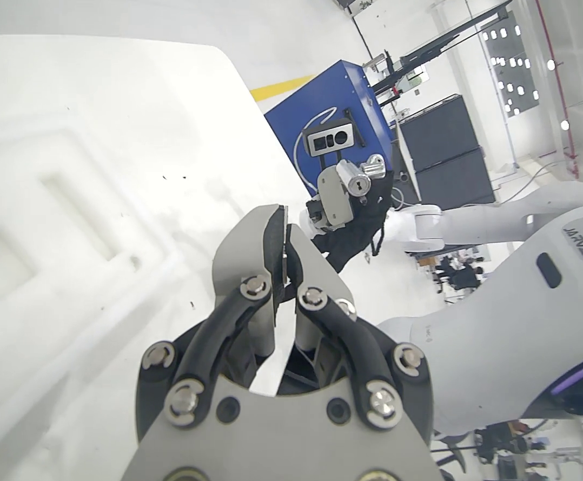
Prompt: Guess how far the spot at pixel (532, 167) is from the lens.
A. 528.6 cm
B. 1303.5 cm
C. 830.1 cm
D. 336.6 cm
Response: A.

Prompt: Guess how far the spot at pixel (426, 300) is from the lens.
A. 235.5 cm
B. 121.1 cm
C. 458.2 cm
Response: C.

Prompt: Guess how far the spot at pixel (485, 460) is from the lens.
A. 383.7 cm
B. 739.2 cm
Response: A.

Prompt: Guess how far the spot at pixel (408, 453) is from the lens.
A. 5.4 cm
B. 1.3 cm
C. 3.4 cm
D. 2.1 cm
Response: A.

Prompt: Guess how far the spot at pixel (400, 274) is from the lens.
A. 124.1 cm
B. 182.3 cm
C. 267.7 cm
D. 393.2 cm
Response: D.

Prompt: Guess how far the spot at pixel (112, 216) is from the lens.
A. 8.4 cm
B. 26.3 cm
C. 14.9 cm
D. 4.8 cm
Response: B.

